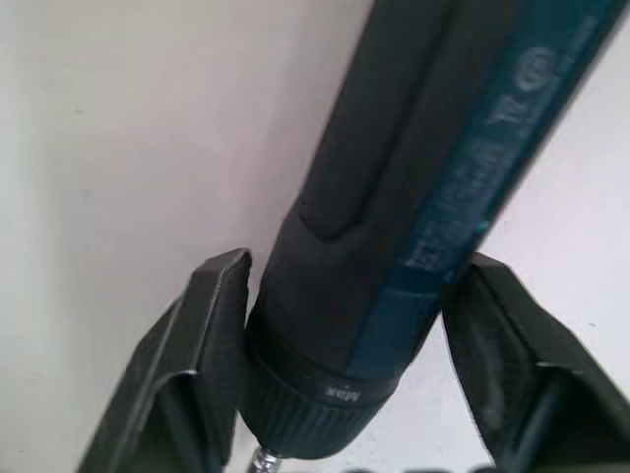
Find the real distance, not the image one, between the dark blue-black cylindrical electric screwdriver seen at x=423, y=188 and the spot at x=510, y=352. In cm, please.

They're about 3.2 cm apart.

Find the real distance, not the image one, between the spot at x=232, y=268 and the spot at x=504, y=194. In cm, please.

They're about 5.5 cm apart.

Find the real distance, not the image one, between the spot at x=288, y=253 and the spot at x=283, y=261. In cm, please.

They're about 0.3 cm apart.

